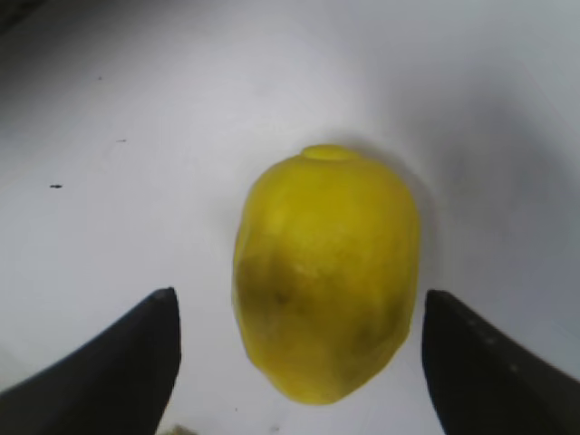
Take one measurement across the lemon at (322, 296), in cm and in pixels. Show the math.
Actual span ≈ 7.9 cm
Opposite edges: (314, 404), (335, 145)
Span in pixels = √((335 − 314)² + (404 − 145)²) = 260 px
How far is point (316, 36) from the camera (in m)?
0.156
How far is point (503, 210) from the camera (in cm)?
16.9
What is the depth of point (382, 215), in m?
0.126
